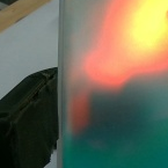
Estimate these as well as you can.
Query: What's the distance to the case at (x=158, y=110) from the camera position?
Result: Approximately 3.1 in
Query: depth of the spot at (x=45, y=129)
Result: Approximately 3.3 in
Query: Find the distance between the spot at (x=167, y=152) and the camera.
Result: Approximately 3.1 in
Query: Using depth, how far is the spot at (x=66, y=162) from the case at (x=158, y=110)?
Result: Approximately 1.4 in
